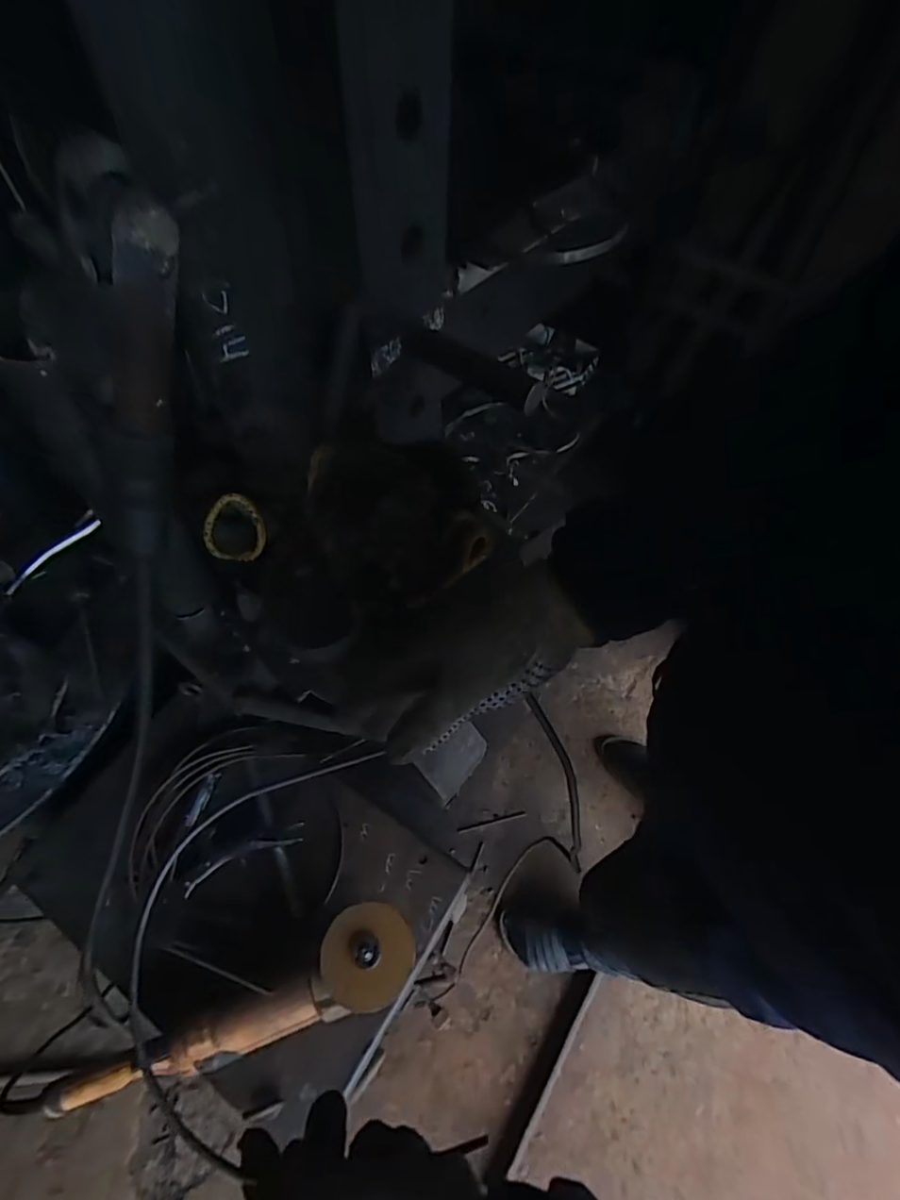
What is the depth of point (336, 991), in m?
0.520
